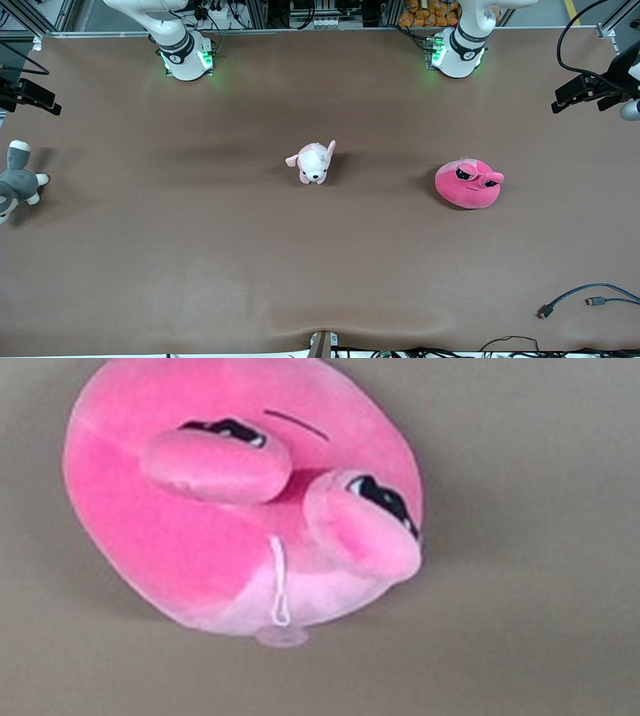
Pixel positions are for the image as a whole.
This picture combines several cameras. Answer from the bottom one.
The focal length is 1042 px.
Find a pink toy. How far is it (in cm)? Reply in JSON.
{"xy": [226, 477], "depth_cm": 41.8}
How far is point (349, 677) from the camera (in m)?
0.633
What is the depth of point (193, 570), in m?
0.493
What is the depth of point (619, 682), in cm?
63.2
